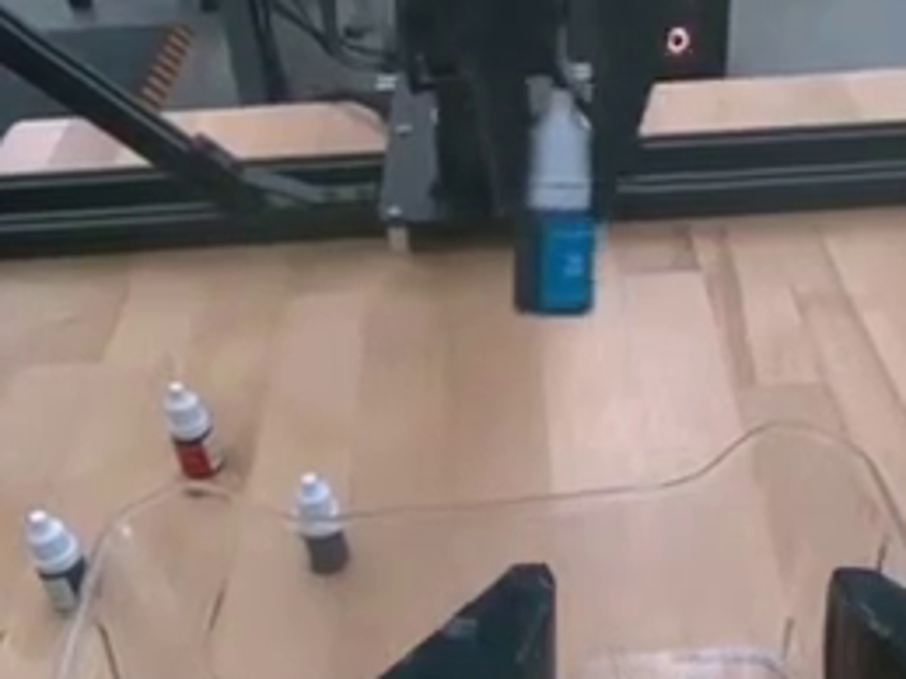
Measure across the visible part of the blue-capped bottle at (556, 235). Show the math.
Physical size ≈ 5.0 cm
Edge pixels: (552, 314), (564, 90)
Apparent size = √((564 − 552)² + (314 − 90)²) = 224 px
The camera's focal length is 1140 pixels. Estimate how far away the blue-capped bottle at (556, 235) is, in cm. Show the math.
Depth = focal length × physical size / apparent size = 1140 × 5.0 / 224 = 25.4 cm
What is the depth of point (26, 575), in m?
0.494
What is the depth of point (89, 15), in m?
2.946
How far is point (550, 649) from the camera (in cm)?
10.0
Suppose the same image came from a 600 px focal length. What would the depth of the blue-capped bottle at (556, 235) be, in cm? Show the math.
Depth = focal length × physical size / apparent size = 600 × 5.0 / 224 = 13.4 cm
